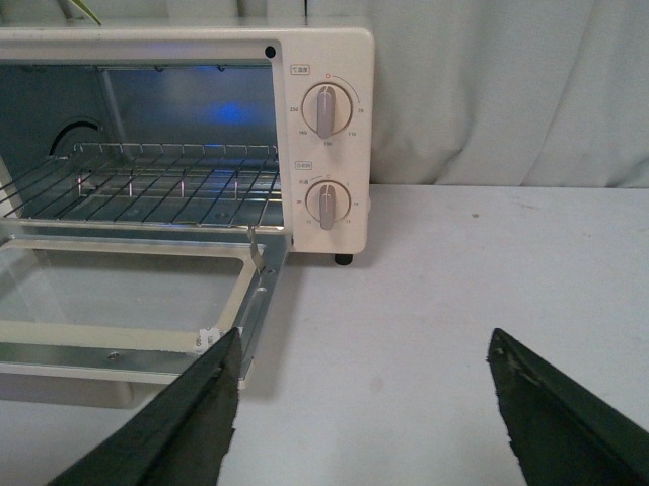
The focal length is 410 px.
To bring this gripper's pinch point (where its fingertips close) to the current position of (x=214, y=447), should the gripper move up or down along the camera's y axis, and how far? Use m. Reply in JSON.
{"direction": "down", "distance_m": 0.018}

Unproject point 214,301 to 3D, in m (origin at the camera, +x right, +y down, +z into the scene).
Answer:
(-0.094, 0.046, 0.345)

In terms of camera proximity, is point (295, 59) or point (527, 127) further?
point (527, 127)

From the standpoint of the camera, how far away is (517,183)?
54.0 cm

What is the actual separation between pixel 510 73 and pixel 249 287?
0.383m

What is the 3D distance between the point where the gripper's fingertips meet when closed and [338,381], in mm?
189

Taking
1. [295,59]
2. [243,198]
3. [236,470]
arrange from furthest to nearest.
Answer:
[243,198] → [295,59] → [236,470]

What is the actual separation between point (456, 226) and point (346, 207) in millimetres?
183

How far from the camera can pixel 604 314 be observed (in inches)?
13.18

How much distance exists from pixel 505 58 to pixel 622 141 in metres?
0.193

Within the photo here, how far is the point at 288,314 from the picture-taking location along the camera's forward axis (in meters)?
0.333

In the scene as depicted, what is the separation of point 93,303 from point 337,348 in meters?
0.213

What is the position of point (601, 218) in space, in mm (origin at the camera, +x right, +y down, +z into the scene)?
(324, -35, 468)

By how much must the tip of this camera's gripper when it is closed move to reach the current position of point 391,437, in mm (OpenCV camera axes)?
(32, 91, 140)

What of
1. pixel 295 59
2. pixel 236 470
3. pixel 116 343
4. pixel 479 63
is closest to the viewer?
pixel 236 470

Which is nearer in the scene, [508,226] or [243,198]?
[243,198]

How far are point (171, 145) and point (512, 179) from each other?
1.464 feet

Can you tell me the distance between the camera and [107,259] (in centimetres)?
39.8

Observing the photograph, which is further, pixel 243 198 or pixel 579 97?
pixel 579 97

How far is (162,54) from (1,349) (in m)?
0.216

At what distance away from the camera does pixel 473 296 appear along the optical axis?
35.5cm

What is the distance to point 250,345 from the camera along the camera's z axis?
0.243m

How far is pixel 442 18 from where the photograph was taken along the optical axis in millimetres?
428

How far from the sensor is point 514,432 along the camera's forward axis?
3.42 inches

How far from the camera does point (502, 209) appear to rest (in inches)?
19.28

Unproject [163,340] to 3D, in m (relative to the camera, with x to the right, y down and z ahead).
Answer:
(-0.100, 0.058, 0.249)

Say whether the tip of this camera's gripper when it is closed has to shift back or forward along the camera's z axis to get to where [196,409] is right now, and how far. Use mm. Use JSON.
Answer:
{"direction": "back", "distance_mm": 28}
